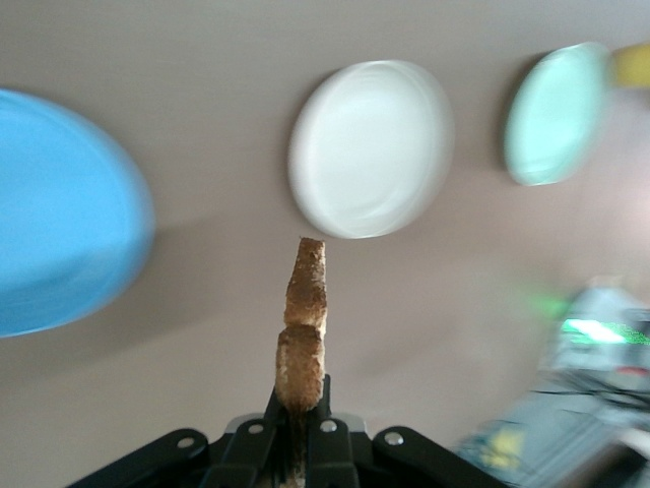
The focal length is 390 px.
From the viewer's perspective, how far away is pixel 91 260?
0.352 m

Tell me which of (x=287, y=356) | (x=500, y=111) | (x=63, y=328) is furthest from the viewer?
(x=500, y=111)

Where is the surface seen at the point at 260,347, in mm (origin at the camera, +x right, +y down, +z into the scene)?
(-87, 126, 504)

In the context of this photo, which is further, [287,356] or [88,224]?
[88,224]

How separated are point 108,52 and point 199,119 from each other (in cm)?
8.6

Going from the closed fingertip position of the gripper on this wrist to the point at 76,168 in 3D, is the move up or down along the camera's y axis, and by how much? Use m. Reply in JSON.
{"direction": "up", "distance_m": 0.128}

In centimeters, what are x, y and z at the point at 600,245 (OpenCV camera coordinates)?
(62.1, -0.6, 88.8)

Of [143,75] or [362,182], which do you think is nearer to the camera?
[143,75]

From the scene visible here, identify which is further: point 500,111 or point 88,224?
point 500,111

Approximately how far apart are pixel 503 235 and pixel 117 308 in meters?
0.594

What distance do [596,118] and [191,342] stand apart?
713 mm

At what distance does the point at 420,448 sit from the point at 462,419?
87.0cm

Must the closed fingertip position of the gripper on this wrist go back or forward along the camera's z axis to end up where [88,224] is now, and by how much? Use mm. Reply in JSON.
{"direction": "forward", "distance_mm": 177}

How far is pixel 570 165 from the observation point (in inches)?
26.07

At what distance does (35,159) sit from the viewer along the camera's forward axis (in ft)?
1.001

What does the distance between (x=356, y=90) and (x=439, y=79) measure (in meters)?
0.128

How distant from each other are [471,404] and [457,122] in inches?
24.62

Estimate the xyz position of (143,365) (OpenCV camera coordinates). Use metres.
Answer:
(-0.203, 0.129, 0.430)

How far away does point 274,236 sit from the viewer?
453 millimetres

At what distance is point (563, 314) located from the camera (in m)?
0.921

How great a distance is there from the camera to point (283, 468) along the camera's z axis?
0.414 feet

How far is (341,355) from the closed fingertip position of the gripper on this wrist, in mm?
435

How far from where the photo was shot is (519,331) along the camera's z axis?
0.846 metres

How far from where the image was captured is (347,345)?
0.585 meters

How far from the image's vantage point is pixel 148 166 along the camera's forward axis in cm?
35.8

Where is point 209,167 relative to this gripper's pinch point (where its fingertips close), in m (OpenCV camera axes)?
(-0.106, -0.142, 0.222)

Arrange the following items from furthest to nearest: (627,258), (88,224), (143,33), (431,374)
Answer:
(627,258), (431,374), (88,224), (143,33)
